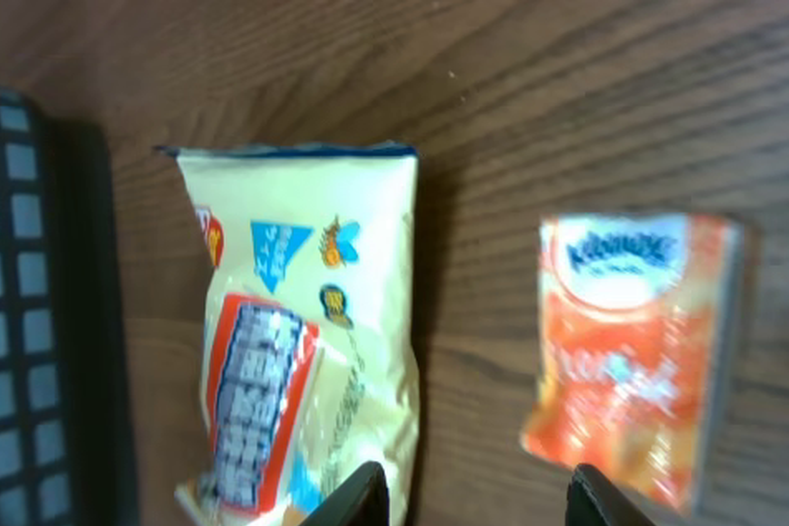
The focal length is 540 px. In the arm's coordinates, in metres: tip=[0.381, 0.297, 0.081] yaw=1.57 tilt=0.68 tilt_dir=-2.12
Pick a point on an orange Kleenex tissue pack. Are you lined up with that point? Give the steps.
Orange Kleenex tissue pack: at (638, 272)
Where the gripper would land if it went straight down: (599, 411)
Gap right in the image ≈ 0.009 m
Gap up in the image ≈ 0.037 m
Image right, in the arm's axes = (cos(yaw), sin(yaw)) = (cos(1.57), sin(1.57)) = (0.001, 1.000)
Image up, in the arm's axes = (-sin(yaw), cos(yaw)) = (-1.000, 0.001)
Move = gap right × image right + gap up × image up = 0.009 × (0.001, 1.000) + 0.037 × (-1.000, 0.001) = (-0.037, 0.009) m
Target = tip + move = (0.381, 0.297) + (-0.037, 0.009) = (0.344, 0.306) m
Length of the move = √((-0.037)² + 0.009²) = 0.038 m
Lined up (within 0.02 m)? 0.038 ≥ 0.02, so no
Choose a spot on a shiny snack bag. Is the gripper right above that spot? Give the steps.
Shiny snack bag: at (304, 208)
Where the gripper would land if it went straight down: (599, 411)
Gap right in the image ≈ -0.110 m
Gap up in the image ≈ 0.057 m
Image right, in the arm's axes = (cos(yaw), sin(yaw)) = (cos(1.57), sin(1.57)) = (0.001, 1.000)
Image up, in the arm's axes = (-sin(yaw), cos(yaw)) = (-1.000, 0.001)
Move = gap right × image right + gap up × image up = -0.110 × (0.001, 1.000) + 0.057 × (-1.000, 0.001) = (-0.057, -0.110) m
Target = tip + move = (0.381, 0.297) + (-0.057, -0.110) = (0.324, 0.187) m
Length of the move = √((-0.057)² + (-0.110)²) = 0.124 m
Lined up (within 0.02 m)? 0.124 ≥ 0.02, so no
